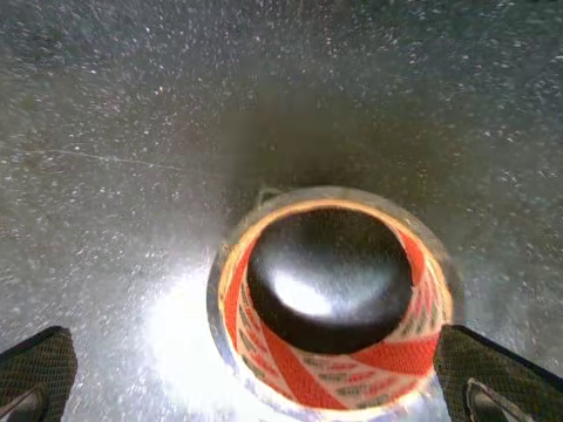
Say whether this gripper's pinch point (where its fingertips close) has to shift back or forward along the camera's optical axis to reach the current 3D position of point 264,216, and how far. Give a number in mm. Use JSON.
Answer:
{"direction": "forward", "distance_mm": 40}

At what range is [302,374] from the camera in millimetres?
162

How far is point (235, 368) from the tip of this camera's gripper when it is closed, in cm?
5.5

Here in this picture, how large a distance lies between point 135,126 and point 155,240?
6.1 cm

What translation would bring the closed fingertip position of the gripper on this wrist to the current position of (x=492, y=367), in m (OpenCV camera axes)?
(0.049, 0.000, -0.018)

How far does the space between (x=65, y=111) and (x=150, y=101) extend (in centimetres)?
5.0

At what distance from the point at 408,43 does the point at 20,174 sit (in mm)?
213

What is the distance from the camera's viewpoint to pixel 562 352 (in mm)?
177

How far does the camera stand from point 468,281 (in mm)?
180

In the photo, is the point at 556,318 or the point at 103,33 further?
the point at 103,33

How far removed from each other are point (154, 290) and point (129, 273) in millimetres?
16

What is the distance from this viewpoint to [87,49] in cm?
19.8

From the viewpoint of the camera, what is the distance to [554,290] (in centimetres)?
17.6

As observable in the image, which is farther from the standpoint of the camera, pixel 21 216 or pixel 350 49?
pixel 21 216

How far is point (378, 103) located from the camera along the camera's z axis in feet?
0.60

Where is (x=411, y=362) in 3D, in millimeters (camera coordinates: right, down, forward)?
(50, 59, 150)

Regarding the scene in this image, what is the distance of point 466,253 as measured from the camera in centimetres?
18.0

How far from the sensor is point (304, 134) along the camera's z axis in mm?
186

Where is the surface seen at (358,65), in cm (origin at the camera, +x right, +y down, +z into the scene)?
(3.5, -6.8, 18.2)

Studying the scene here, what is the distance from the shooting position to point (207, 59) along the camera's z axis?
19.1 cm

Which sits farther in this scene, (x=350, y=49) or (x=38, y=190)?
(x=38, y=190)

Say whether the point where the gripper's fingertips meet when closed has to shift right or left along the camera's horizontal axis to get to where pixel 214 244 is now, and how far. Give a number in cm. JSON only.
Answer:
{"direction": "left", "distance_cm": 2.8}

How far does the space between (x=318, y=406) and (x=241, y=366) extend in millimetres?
32

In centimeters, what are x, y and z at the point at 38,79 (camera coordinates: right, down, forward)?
(-13.4, -7.3, 20.2)

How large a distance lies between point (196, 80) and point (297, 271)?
108mm
